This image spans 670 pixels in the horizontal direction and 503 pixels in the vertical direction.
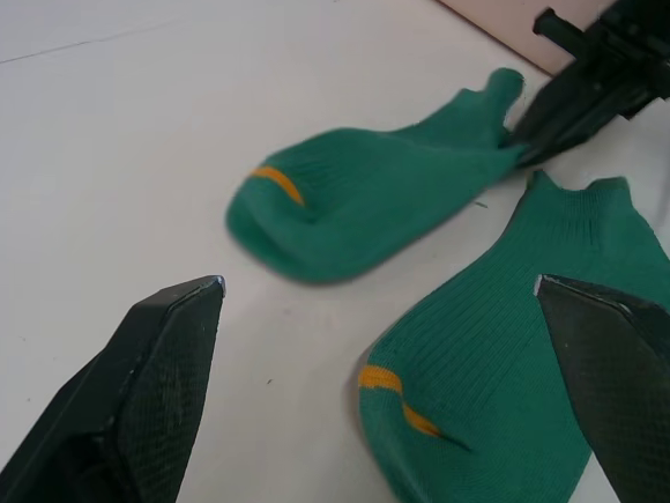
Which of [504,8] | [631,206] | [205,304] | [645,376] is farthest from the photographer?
[504,8]

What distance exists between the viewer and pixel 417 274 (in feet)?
0.660

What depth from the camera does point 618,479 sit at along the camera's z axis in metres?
0.073

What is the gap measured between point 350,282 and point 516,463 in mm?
88

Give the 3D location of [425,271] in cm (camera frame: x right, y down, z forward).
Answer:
(4.0, 0.9, 20.3)

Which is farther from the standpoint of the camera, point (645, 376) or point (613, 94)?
point (613, 94)

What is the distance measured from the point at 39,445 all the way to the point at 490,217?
0.214 m

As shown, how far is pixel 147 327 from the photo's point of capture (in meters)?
0.070

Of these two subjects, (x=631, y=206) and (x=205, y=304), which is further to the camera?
(x=631, y=206)

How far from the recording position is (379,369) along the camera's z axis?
0.515 ft

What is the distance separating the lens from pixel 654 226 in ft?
0.838

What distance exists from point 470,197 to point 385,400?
123mm

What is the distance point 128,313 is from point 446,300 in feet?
0.442

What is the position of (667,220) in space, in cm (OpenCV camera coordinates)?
(19.2, -1.8, 26.1)

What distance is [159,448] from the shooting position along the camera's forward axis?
0.067 metres

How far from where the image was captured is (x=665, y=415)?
0.063 m

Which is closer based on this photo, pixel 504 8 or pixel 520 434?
pixel 520 434

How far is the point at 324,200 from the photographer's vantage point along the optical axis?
210 mm

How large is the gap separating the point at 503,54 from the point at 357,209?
0.793 ft

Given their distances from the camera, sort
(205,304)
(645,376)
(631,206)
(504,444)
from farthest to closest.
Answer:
(631,206) > (504,444) > (205,304) > (645,376)

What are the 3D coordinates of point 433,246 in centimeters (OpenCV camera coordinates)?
(4.6, -0.2, 21.3)

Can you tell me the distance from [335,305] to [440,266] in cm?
5.5

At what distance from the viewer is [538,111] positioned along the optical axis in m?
0.254
